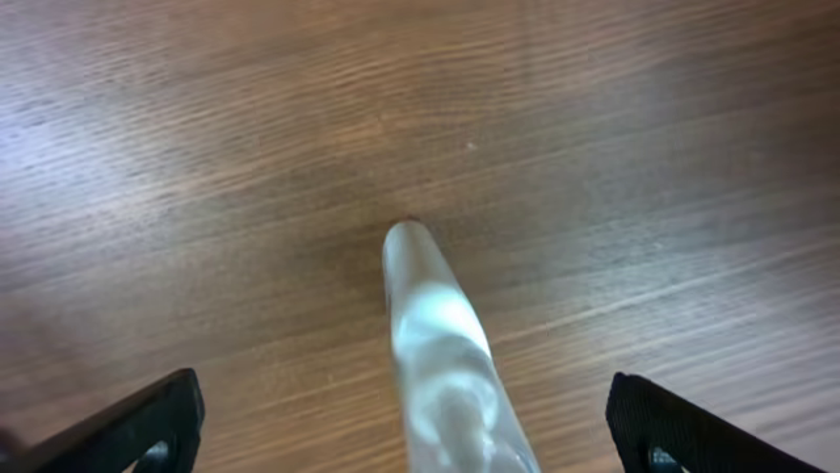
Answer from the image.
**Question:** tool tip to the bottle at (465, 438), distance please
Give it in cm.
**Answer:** 2.2 centimetres

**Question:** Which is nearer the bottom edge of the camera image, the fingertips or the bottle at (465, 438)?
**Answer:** the bottle at (465, 438)

